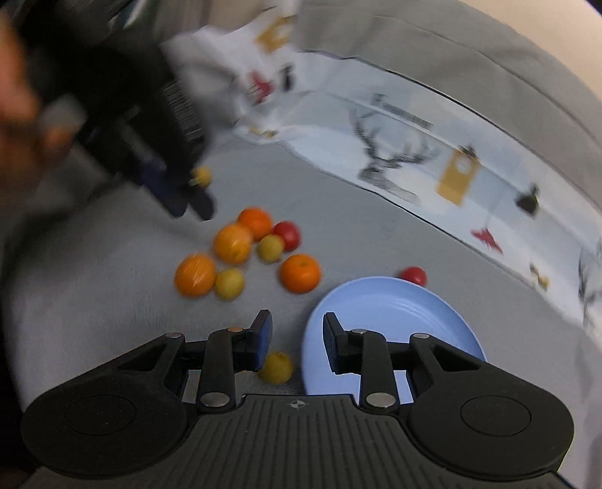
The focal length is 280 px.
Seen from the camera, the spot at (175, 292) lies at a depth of 0.243 metres.
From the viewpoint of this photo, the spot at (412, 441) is 0.043 metres away.
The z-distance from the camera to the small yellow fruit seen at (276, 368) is 0.203 metres.
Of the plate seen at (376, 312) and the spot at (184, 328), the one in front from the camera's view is the spot at (184, 328).
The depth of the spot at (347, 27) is 0.440 metres.
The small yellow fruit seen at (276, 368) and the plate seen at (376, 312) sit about 0.122 metres from each other.
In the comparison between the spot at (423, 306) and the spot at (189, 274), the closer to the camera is the spot at (189, 274).
